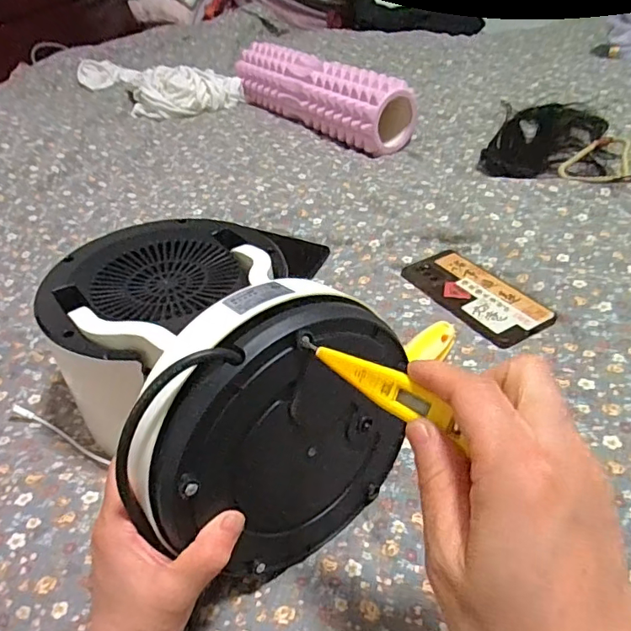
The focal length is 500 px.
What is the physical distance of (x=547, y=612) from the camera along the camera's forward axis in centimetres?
15.6

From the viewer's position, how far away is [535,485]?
6.54 inches

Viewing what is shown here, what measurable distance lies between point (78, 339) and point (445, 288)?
1.234ft

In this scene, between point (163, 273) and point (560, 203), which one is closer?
point (163, 273)

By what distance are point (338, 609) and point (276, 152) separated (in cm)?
75.0

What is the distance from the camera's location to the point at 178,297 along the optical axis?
422mm

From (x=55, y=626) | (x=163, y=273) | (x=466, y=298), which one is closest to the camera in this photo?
(x=55, y=626)

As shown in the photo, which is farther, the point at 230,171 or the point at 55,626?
the point at 230,171

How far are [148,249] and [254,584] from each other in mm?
301

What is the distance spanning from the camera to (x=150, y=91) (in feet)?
3.530

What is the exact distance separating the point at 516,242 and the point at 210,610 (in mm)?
489

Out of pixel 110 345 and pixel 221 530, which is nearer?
pixel 221 530

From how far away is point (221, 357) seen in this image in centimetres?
27.2

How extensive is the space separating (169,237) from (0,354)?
0.801ft

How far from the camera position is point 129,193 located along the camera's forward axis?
0.805 meters

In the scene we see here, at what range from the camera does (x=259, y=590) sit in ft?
1.160

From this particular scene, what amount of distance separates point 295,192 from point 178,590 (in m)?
0.605

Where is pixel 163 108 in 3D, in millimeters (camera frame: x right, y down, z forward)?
(-323, -441, 1064)

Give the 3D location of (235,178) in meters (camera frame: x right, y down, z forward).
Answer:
(-0.131, -0.225, 0.821)

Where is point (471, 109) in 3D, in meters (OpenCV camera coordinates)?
(0.298, -0.395, 0.959)

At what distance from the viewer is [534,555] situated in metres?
0.160

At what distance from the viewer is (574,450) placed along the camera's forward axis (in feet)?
0.590

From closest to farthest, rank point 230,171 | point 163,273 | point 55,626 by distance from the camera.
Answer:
1. point 55,626
2. point 163,273
3. point 230,171
